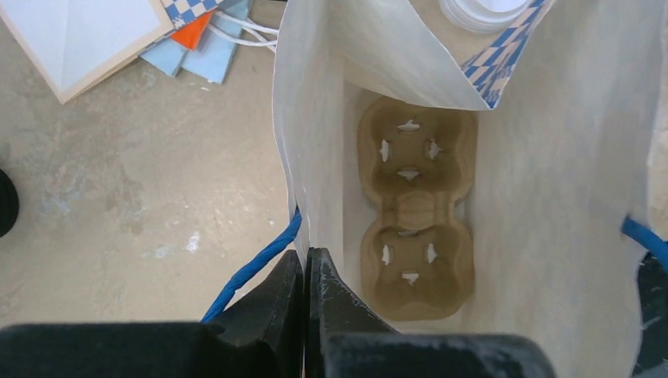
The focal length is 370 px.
In this picture, how far from the camera is pixel [246, 14] (mm)? No need to be exact.
The camera is 354 millimeters from pixel [246, 14].
In this picture, how far from the camera is pixel [148, 253] (mm)? No need to be exact.
The camera is 395 millimeters from pixel [148, 253].
In this picture, how far from the camera is pixel [117, 282] (mm)? No need to be exact.
The camera is 399 millimeters from pixel [117, 282].
In this picture, how far from the camera is pixel [156, 307] (mm)? No need to be exact.
The camera is 403 millimeters from pixel [156, 307].
In this picture, how far from the camera is pixel [192, 4] (mm)? No need to be exact.
The camera is 335 millimeters from pixel [192, 4].
In this picture, how far from the camera is pixel [105, 252] (mm)? No need to be exact.
The camera is 395 millimeters from pixel [105, 252].
Give me the direct distance from pixel [117, 282] to pixel [105, 252]. [mm] No need to be exact.
36 millimeters or so.
In this photo, does pixel [313, 267] lie less than 74 millimeters from the point the shot was taken from? True or false?
False.
